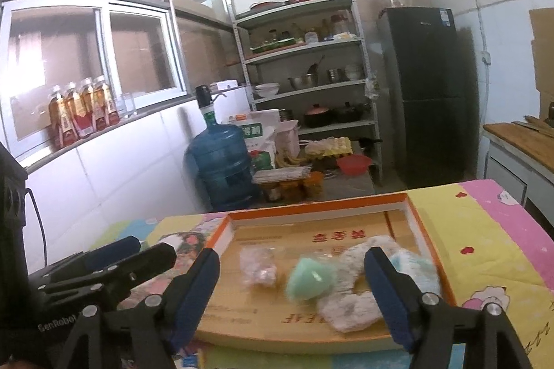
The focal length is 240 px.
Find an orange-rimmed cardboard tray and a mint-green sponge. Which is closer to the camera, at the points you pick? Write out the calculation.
Orange-rimmed cardboard tray: pixel (315, 209), depth: about 37.5 cm
Mint-green sponge: pixel (311, 275), depth: about 22.5 cm
Comparison: 22.5 < 37.5
Closer to the camera: mint-green sponge
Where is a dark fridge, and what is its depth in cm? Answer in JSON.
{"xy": [425, 89], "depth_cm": 148.4}
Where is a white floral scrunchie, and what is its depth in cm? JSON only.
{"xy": [355, 301], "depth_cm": 20.8}
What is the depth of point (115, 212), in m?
0.607
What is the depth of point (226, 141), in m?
1.011
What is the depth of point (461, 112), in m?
1.507
